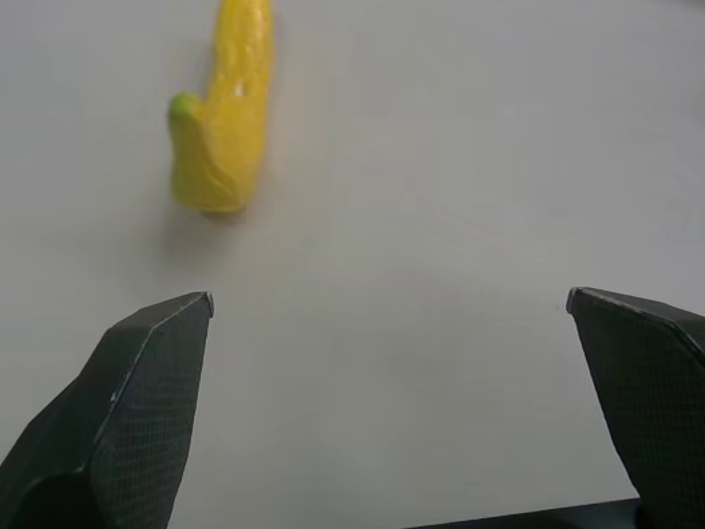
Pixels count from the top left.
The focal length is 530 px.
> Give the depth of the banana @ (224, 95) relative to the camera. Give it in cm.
22.4 centimetres
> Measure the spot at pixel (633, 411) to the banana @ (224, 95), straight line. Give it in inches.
7.7 inches
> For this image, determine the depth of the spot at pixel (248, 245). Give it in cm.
21.2 centimetres
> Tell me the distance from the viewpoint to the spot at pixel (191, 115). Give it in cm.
17.4 centimetres
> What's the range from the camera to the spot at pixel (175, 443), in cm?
7.8 centimetres
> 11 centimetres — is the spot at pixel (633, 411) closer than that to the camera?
Yes
